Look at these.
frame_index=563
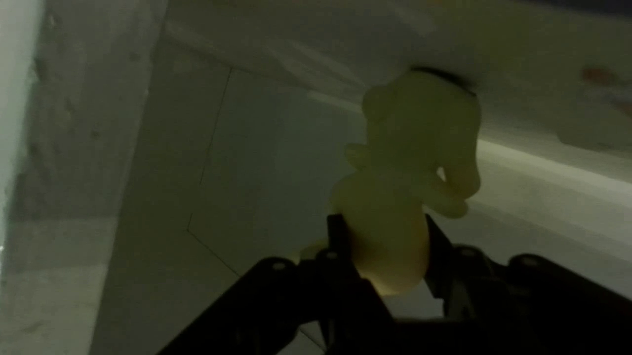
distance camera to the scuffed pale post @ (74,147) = 9 centimetres
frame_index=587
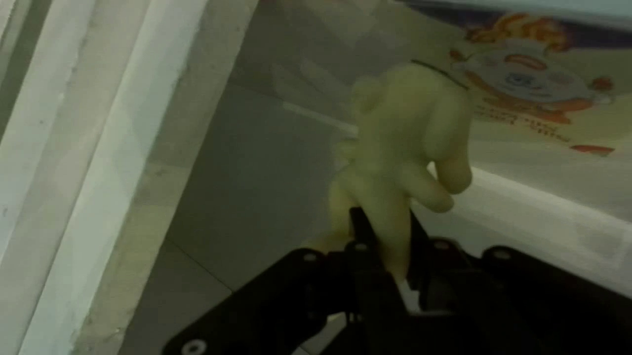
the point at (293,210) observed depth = 57 centimetres
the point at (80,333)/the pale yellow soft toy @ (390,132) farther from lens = The point at (80,333)
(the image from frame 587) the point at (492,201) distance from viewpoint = 45 centimetres
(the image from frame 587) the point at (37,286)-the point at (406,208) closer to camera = The point at (406,208)
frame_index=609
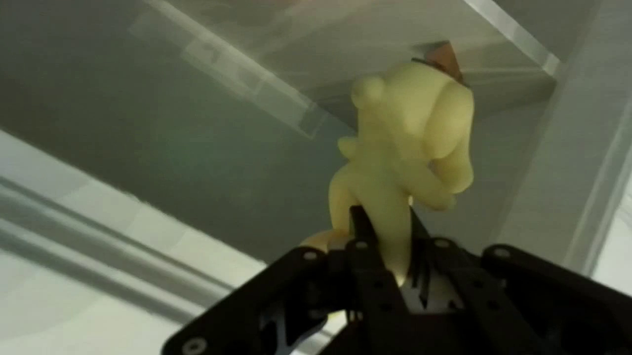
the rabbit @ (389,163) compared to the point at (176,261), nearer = The rabbit @ (389,163)
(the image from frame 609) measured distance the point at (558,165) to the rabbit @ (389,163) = 19 centimetres
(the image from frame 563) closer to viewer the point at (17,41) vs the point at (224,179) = The point at (17,41)
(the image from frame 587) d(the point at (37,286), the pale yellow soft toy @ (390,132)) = 21 centimetres
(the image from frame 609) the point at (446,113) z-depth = 13 centimetres
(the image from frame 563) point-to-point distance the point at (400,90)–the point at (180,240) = 66 centimetres
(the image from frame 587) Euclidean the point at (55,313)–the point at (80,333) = 2 centimetres
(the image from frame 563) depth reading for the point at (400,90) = 13 centimetres
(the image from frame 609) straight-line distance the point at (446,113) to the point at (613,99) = 21 centimetres
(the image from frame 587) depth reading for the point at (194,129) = 19 centimetres
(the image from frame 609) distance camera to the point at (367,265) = 11 centimetres
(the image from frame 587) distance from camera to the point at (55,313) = 19 centimetres
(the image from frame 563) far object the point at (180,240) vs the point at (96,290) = The point at (180,240)
